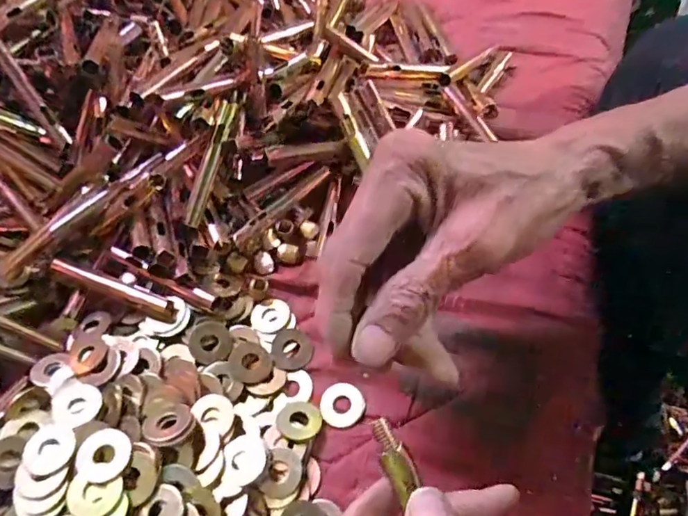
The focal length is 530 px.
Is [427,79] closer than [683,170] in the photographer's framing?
No

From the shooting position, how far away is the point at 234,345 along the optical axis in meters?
0.314

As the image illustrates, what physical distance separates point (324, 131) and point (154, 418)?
8.79 inches

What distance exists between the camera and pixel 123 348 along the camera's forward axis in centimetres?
31.0

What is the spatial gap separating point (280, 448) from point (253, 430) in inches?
0.73

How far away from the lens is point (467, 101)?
0.383m

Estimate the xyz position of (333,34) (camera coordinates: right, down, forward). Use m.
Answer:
(-0.008, -0.166, 0.395)

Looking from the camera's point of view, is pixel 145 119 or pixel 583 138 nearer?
pixel 583 138

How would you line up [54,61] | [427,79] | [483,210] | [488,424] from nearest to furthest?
[483,210] → [488,424] → [54,61] → [427,79]

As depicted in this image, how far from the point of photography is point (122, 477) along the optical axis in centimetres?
25.4

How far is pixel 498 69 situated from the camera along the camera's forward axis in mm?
433

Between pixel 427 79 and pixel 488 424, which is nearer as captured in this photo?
pixel 488 424

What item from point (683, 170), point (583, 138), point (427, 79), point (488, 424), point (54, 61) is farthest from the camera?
point (427, 79)

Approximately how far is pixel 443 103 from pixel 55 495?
0.342 m

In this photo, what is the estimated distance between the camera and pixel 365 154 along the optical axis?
0.362 metres

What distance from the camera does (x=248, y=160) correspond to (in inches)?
13.89

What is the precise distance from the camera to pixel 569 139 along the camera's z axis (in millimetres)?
239

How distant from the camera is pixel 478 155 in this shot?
0.736ft

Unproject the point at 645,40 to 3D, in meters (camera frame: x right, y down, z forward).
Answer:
(0.215, -0.155, 0.379)

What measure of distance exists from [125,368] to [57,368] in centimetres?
4.7

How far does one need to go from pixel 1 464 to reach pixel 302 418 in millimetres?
149

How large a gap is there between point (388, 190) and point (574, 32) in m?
0.338

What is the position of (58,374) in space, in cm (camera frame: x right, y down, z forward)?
(-16.5, 6.7, 30.7)
